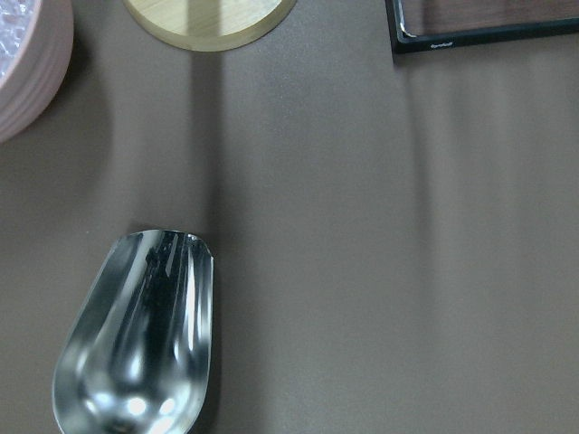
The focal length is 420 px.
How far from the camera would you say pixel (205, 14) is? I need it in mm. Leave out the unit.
316
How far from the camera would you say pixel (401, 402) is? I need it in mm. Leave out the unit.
297
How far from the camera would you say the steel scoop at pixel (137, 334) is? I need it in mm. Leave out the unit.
275
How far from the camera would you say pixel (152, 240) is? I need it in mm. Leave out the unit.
297
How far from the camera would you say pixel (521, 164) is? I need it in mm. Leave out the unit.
306
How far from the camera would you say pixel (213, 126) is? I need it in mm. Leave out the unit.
315
